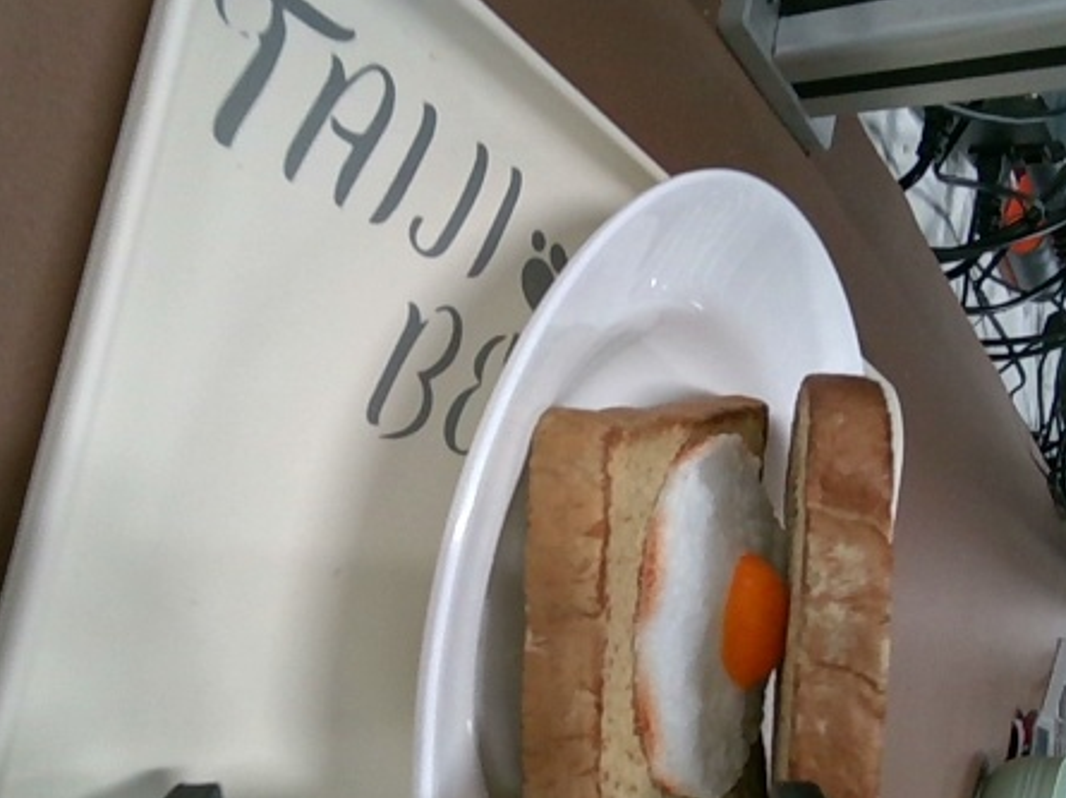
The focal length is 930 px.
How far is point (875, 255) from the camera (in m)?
0.418
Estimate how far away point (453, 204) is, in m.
0.193
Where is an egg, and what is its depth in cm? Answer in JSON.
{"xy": [712, 518], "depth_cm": 22.0}
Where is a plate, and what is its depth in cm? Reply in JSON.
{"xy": [707, 291], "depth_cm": 25.0}
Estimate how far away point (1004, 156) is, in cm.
51.9
